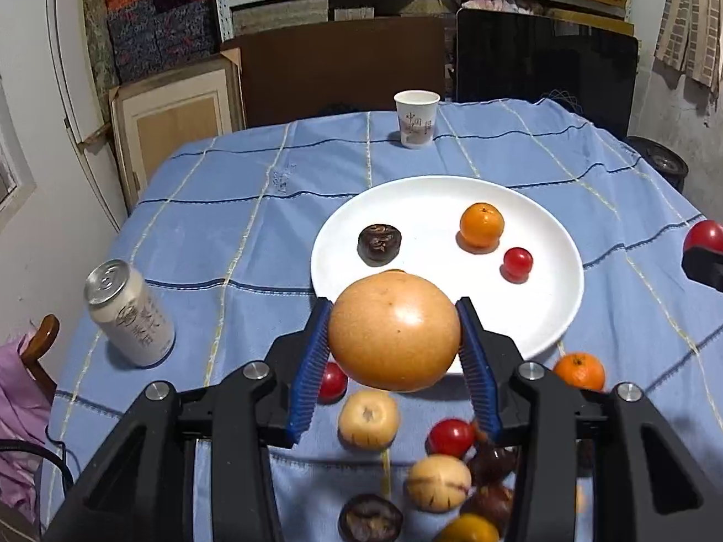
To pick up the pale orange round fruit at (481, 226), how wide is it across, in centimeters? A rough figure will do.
5 centimeters

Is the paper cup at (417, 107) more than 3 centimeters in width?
yes

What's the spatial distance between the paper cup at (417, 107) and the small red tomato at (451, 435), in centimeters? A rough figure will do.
44 centimeters

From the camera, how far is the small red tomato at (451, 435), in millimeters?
187 millimeters

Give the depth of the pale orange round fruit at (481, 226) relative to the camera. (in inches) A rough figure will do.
13 inches

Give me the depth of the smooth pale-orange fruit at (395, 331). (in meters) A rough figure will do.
0.09 meters

